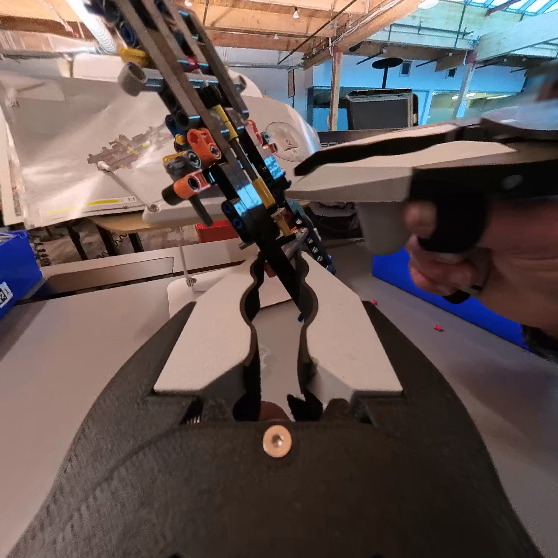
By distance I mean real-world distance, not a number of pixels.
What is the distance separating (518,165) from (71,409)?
1.318 feet

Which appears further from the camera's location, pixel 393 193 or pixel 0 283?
pixel 0 283

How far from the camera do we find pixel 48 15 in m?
3.74

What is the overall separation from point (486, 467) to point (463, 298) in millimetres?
169

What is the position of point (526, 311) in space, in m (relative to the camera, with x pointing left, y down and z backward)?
(-0.159, 0.021, -0.150)

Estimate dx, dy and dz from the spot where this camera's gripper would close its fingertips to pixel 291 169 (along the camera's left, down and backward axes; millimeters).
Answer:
(-21, -165, -233)

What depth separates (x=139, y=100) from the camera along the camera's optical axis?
32.4 cm

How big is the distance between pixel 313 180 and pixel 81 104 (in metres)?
0.37

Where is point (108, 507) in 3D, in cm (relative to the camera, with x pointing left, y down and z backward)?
(3.0, 4.0, -4.1)

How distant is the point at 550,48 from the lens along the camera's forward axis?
195.57 inches

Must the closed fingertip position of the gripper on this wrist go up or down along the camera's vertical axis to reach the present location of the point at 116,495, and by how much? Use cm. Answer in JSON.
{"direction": "down", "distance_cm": 5.4}

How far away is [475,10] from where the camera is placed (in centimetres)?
476.0

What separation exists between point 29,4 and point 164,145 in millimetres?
6392

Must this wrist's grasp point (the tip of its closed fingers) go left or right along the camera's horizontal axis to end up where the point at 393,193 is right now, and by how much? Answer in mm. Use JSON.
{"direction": "right", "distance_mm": 55}

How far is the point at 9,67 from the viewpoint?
4534 millimetres

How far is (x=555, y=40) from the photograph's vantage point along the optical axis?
466.2 centimetres

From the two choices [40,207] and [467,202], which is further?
[40,207]

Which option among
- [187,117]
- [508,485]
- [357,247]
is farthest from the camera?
[357,247]

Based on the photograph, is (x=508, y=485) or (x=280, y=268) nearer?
(x=280, y=268)

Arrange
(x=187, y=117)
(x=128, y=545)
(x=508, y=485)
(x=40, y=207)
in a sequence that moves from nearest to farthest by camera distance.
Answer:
(x=128, y=545), (x=187, y=117), (x=508, y=485), (x=40, y=207)

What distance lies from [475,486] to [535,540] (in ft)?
0.76

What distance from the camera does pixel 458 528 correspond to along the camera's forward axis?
0.127 feet

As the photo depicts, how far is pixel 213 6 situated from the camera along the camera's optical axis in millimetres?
4431

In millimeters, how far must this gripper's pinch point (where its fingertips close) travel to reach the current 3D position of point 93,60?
499

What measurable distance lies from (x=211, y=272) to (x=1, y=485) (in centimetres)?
37.1

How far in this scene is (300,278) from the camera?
118 millimetres

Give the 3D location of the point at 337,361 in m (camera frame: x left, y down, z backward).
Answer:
(-0.018, 0.025, -0.070)
